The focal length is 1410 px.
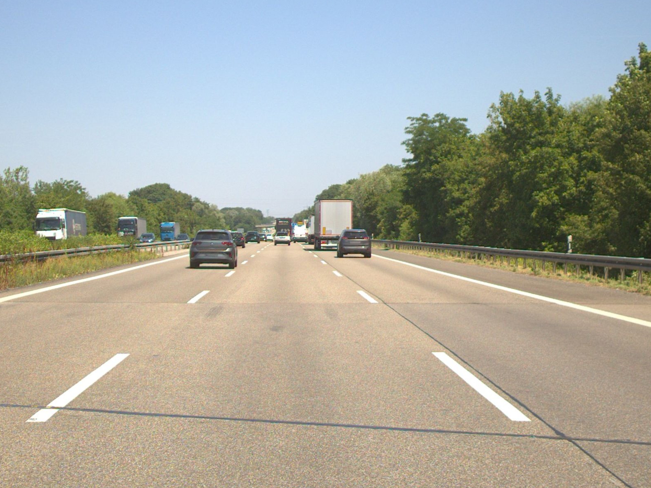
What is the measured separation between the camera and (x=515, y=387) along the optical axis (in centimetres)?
1307

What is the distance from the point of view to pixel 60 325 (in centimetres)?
2091

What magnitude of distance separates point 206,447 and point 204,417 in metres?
1.55

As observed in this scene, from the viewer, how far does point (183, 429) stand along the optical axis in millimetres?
10299

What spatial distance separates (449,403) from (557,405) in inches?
36.2

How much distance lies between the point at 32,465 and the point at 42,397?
347 centimetres

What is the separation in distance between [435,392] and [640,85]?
1858 inches

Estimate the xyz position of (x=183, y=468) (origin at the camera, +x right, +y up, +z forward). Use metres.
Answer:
(-0.88, -1.38, 8.72)

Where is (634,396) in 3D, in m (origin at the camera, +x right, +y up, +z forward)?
(2.75, -1.35, 12.59)

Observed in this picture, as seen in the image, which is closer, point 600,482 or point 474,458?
point 600,482

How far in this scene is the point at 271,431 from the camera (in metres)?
10.2

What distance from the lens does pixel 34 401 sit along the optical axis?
39.1 feet

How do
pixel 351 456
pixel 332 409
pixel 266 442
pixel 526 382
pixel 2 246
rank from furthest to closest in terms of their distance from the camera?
pixel 2 246 → pixel 526 382 → pixel 332 409 → pixel 266 442 → pixel 351 456

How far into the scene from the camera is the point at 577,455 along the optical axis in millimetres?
9306

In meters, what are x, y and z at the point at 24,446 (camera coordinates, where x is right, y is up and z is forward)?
(-2.04, -1.36, 9.48)

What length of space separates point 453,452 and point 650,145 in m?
41.0

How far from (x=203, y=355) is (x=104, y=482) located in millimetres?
8043

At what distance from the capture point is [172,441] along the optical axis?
979 cm

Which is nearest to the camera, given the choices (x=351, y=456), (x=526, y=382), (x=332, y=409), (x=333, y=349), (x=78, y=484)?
(x=78, y=484)

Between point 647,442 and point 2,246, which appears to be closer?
point 647,442

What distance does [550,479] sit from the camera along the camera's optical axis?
842cm

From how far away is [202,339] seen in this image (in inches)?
725

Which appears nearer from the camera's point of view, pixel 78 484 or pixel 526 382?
pixel 78 484
